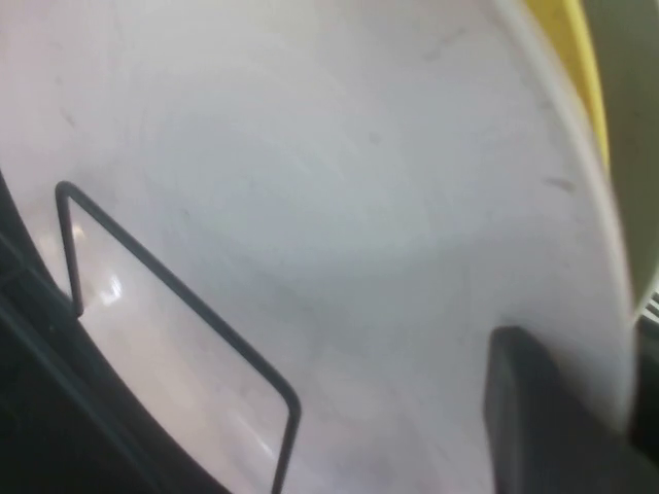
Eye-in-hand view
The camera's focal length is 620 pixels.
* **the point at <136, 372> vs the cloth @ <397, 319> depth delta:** not in the image
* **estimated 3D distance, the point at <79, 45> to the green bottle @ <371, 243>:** not in this picture
